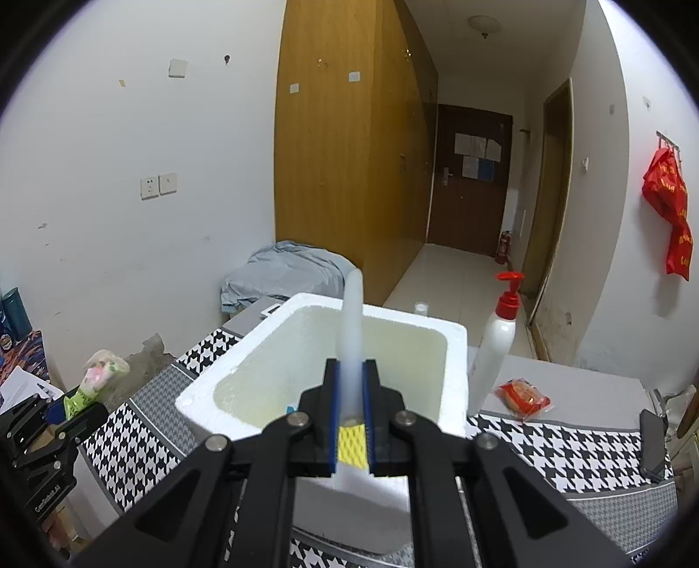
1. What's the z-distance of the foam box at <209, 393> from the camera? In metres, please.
Approx. 0.149 m.
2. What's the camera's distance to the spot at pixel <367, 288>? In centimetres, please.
Approx. 164.3 cm.
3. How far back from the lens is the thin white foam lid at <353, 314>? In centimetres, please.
Approx. 14.5 cm.
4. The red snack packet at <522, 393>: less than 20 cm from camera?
No.
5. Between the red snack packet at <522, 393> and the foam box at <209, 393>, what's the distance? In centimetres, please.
Approx. 39.6 cm.
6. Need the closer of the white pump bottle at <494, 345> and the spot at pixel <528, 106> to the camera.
The white pump bottle at <494, 345>.
